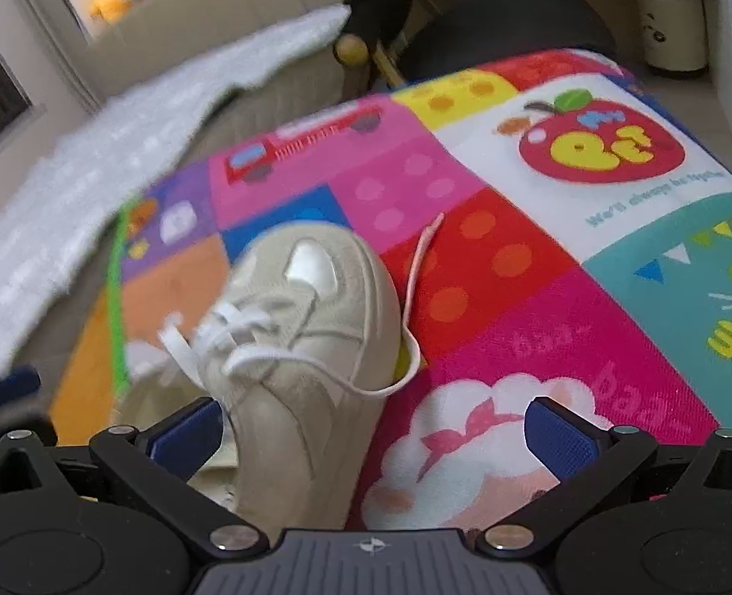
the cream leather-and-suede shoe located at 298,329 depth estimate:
20.0 cm.
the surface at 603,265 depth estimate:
22.1 cm.
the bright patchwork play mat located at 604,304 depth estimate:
20.6 cm.
